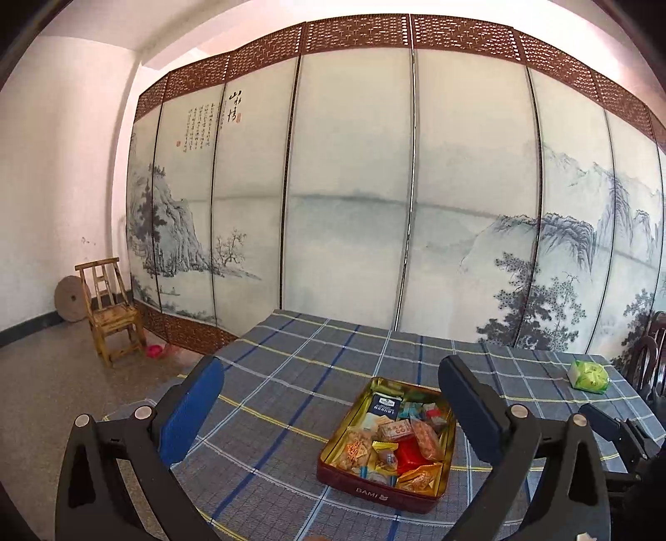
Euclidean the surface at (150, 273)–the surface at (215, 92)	122.9 cm
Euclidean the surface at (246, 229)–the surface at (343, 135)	59.7 cm
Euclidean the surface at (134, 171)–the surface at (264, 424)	187.3 cm
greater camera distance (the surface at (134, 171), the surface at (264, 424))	the surface at (134, 171)
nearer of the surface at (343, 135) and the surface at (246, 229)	the surface at (343, 135)
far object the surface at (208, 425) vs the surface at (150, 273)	the surface at (150, 273)
